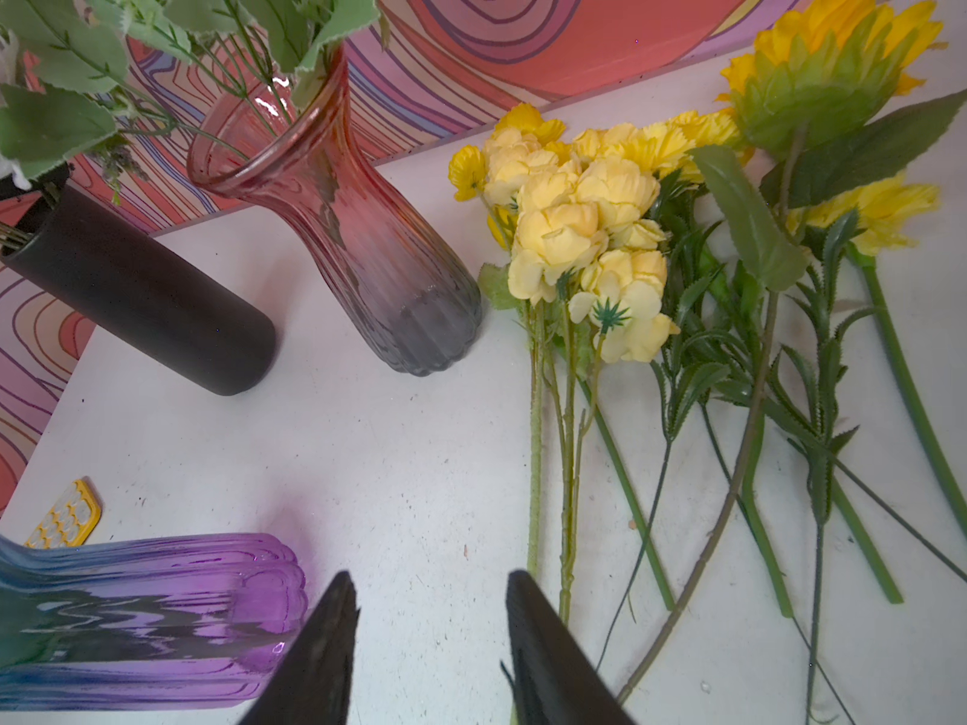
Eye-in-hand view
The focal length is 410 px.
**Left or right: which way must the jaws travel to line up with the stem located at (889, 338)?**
right

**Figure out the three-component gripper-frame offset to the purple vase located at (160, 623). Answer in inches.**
6.1 left / 5.6 down / 3.2 forward

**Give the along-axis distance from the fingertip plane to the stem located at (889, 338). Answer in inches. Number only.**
5.9

